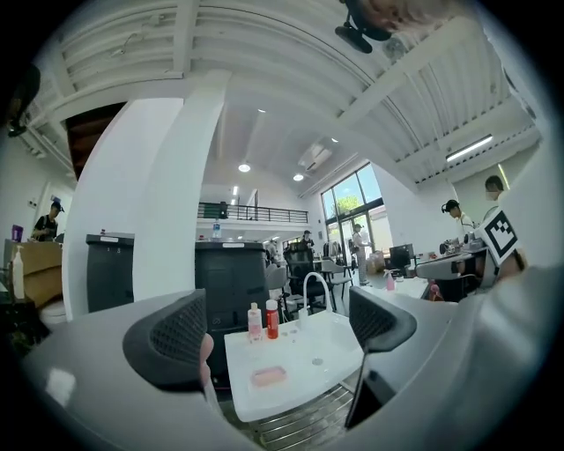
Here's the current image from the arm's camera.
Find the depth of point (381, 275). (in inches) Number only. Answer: 137.6
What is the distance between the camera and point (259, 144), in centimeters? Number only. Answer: 493.4
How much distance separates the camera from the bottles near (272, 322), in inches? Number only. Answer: 22.9
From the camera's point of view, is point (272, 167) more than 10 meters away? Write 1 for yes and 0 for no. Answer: 0
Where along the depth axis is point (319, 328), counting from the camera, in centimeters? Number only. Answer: 65.8
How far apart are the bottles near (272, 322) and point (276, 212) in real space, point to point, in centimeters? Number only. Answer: 634.7
